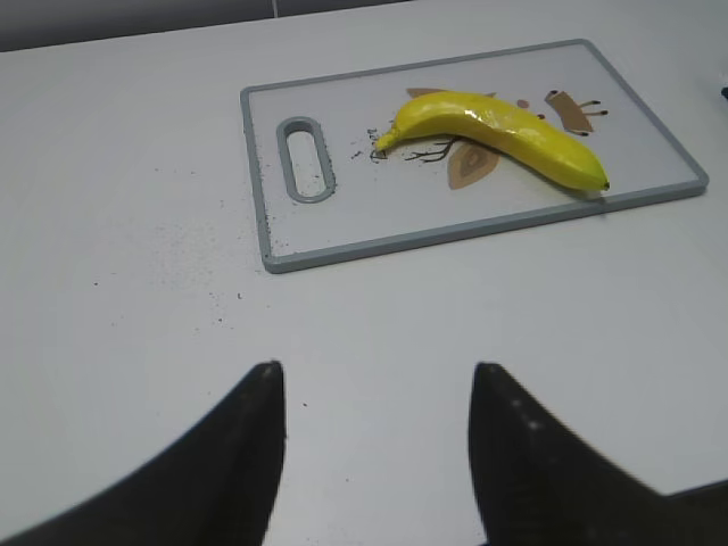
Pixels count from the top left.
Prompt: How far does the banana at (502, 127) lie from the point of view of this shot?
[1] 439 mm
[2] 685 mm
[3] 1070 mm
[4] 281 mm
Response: 1

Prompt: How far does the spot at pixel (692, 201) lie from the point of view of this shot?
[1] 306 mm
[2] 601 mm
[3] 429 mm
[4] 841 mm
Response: 3

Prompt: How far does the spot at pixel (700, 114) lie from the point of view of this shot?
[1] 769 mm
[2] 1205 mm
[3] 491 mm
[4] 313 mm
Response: 3

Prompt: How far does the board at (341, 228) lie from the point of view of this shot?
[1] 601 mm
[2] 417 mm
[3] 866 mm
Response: 2

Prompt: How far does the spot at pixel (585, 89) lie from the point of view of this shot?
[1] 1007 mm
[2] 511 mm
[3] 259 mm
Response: 2

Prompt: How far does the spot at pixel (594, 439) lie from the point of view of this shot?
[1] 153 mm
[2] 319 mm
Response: 2

